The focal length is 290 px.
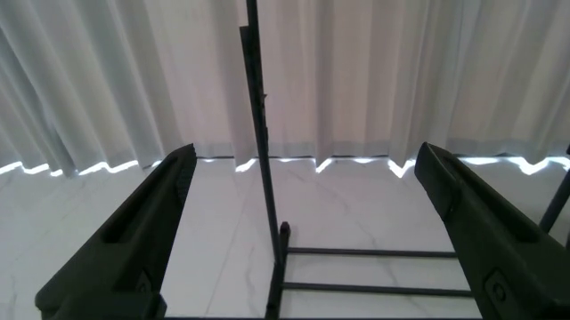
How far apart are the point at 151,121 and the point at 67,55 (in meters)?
0.470

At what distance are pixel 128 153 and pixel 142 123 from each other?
0.225m

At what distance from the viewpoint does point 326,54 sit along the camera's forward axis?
1272 millimetres

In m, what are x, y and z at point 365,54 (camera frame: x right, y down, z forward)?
(0.355, -0.465, 1.267)

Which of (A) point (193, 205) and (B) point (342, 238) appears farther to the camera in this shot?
(A) point (193, 205)

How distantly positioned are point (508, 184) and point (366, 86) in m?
0.772

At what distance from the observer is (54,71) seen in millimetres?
1388

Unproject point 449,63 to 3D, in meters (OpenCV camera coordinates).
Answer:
(0.685, -0.405, 1.201)

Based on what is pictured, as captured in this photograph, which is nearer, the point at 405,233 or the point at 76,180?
the point at 405,233

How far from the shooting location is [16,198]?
145.7 centimetres

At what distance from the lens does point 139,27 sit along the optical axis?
1308mm

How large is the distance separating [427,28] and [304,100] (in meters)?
0.586

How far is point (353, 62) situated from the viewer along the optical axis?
50.98 inches

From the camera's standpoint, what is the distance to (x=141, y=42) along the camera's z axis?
4.366ft

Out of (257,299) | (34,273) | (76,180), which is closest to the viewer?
(257,299)

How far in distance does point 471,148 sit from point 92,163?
6.686ft

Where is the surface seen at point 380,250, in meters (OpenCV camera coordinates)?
(0.338, 0.315, 1.017)

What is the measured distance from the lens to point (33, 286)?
102.6 cm

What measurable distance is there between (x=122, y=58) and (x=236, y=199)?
0.858 m

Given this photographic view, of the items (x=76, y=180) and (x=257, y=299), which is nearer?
(x=257, y=299)

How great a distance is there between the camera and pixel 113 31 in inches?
51.26

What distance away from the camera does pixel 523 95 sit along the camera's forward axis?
1301 mm

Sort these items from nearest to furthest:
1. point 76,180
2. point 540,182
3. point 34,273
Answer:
1. point 34,273
2. point 540,182
3. point 76,180
